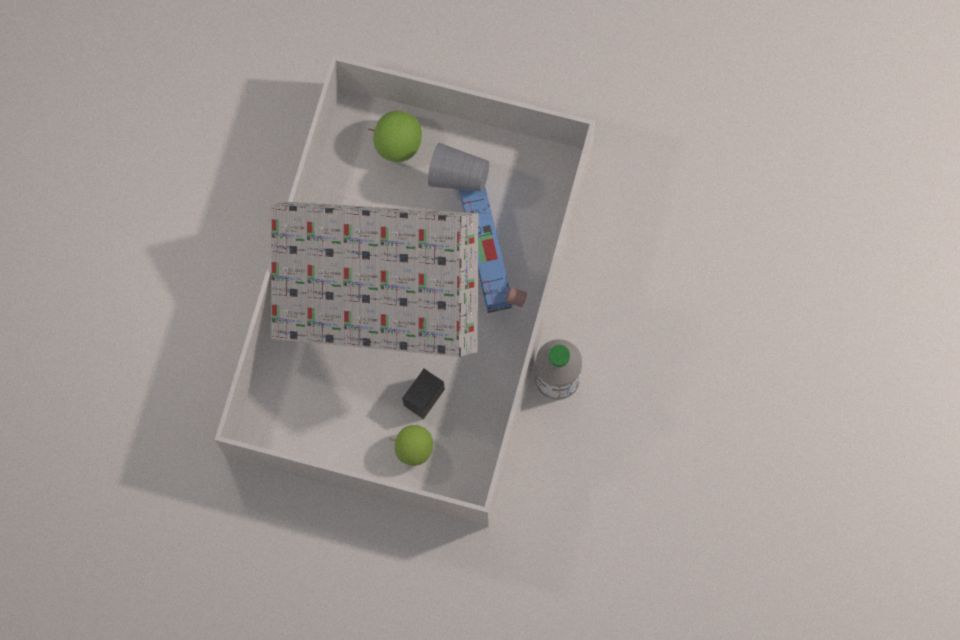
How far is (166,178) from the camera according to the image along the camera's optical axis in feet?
11.238

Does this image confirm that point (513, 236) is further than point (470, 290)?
Yes

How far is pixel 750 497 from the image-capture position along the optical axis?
328.6 cm

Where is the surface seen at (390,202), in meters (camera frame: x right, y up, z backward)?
(-0.135, 0.177, -3.407)

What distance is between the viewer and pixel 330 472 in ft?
10.496

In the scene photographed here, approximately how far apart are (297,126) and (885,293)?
920 millimetres

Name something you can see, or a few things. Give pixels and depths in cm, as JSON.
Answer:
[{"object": "cylinder", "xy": [516, 297], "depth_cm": 329.5}]

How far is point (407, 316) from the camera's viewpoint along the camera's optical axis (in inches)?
124.09

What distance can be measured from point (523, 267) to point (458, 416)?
0.810 feet

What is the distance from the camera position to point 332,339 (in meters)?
3.219

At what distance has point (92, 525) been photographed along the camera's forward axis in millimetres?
3291

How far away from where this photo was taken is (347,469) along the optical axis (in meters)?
3.303

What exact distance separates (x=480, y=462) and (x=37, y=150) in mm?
830

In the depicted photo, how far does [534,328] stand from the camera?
3232 mm

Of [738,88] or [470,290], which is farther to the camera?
[738,88]

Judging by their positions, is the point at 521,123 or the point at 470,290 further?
the point at 521,123

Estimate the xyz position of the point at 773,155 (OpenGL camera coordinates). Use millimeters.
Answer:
(443, 249, -3419)

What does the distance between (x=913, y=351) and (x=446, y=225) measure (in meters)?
0.746
